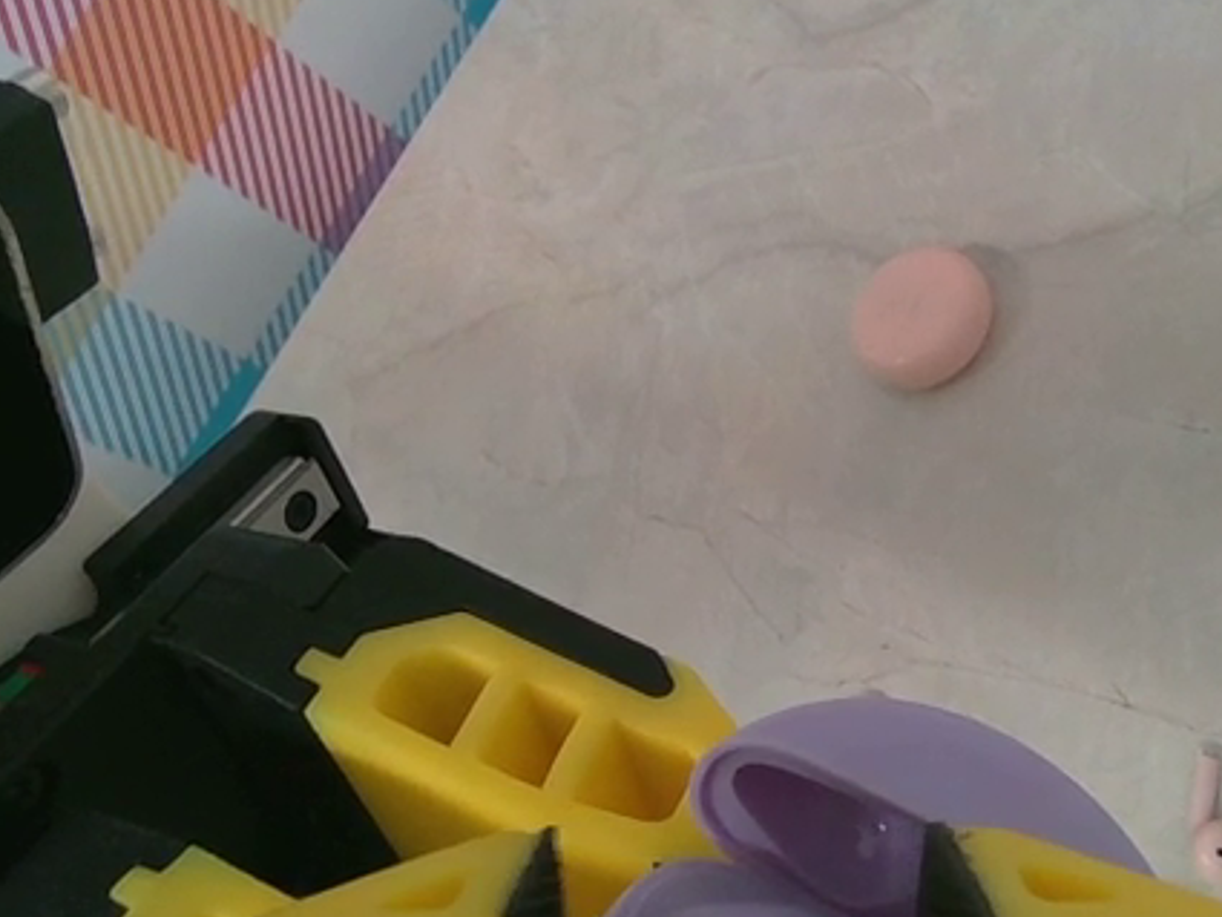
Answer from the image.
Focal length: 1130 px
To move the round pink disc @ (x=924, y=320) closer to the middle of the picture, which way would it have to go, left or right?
Left

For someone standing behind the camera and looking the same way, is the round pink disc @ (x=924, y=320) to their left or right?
Right

